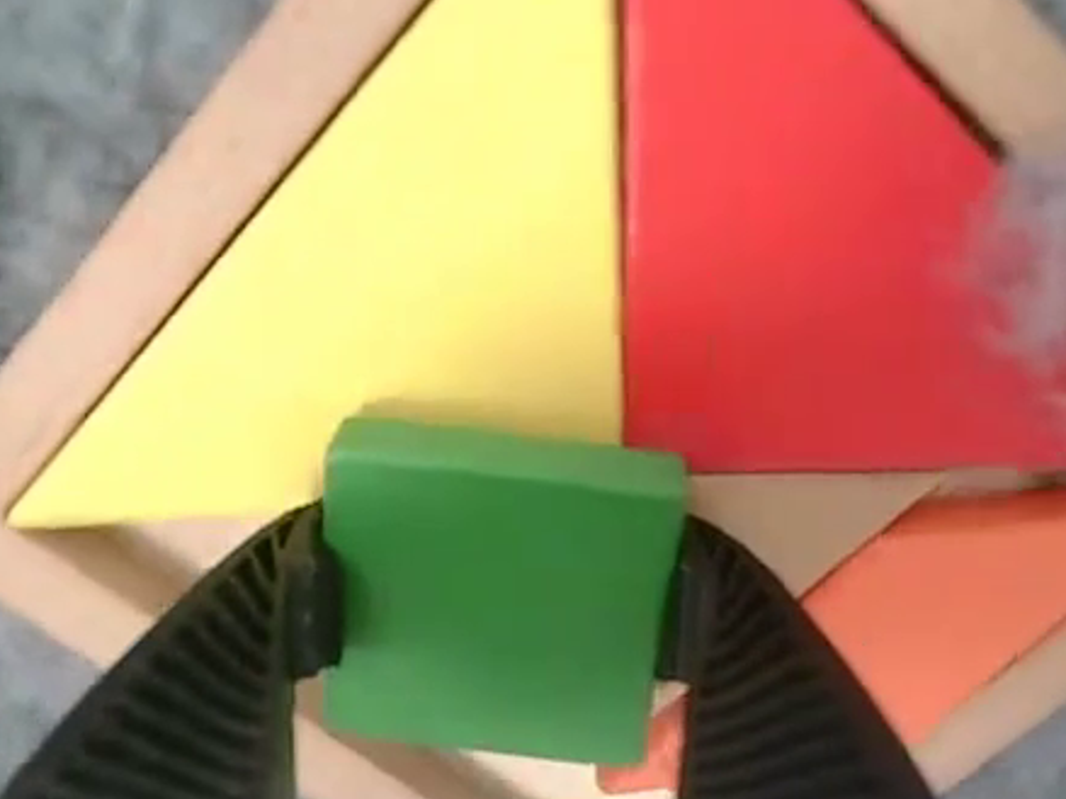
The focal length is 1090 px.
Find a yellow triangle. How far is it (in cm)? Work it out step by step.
Pixel: (428, 265)
Edges: (300, 161), (621, 425)
Size in pixels = √((621 − 300)² + (425 − 161)²) = 416 px
True size ≈ 4.4 cm
Depth = focal length × true size / size in pixels = 1090 × 4.4 / 416 = 11.5 cm
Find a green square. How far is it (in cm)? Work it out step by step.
Pixel: (508, 562)
Edges: (346, 575), (662, 612)
Size in pixels = √((662 − 346)² + (612 − 575)²) = 318 px
True size ≈ 3.4 cm
Depth = focal length × true size / size in pixels = 1090 × 3.4 / 318 = 11.7 cm
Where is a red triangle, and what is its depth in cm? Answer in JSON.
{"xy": [807, 324], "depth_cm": 11.6}
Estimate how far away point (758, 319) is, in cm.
11.5
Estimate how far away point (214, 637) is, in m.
0.100
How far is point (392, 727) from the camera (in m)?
0.124
